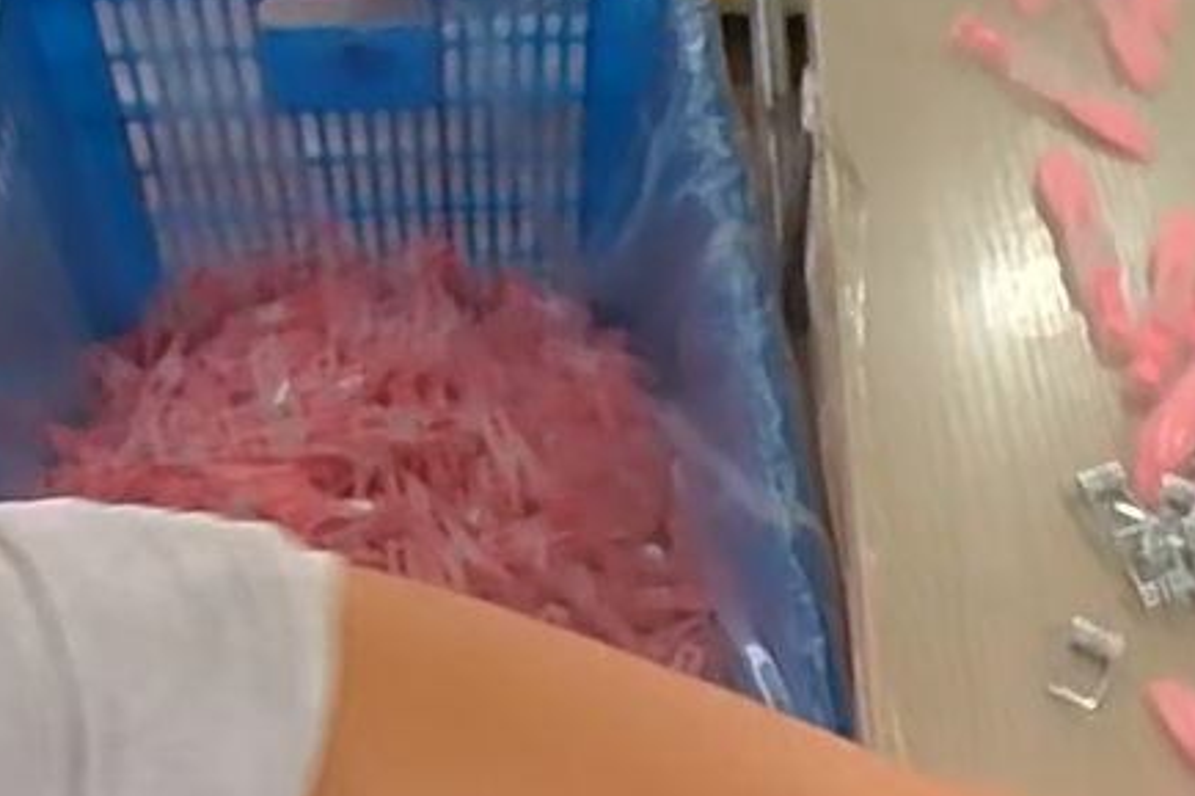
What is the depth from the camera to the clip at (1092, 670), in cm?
43.5
